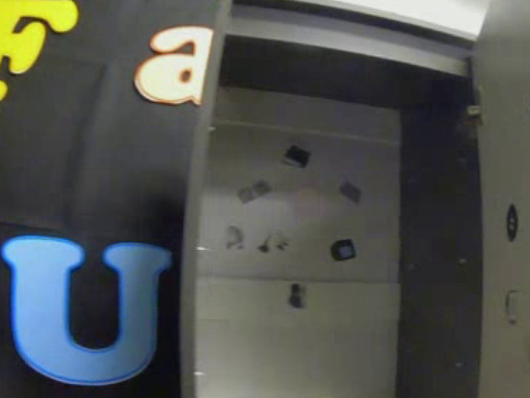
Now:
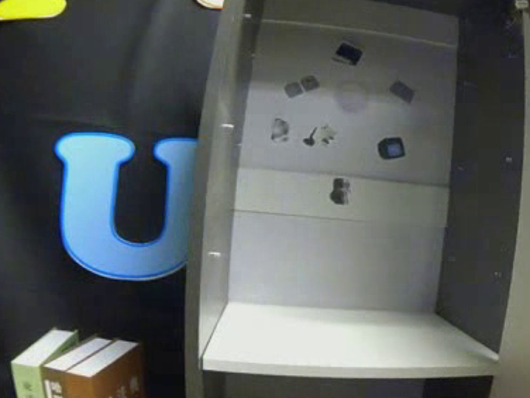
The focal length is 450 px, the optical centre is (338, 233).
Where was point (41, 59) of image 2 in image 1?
out of view
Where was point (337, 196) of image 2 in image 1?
[295, 301]
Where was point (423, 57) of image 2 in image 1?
[368, 155]
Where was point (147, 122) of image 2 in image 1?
[96, 226]
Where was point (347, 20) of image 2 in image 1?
[293, 119]
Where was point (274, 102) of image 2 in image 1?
[227, 209]
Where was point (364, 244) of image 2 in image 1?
[323, 344]
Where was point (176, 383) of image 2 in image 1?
out of view
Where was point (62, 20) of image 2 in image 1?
[3, 107]
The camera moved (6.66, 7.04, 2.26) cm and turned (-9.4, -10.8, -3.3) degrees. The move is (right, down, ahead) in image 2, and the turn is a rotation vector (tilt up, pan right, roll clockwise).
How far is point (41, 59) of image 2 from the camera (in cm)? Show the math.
Match in image 1: out of view, so can't triangulate
Depth by eye ≈ 68.9 cm
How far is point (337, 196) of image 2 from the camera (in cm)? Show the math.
Match in image 1: (295, 301)
Lens distortion: too large to triangulate
Depth by eye ≈ 74.4 cm
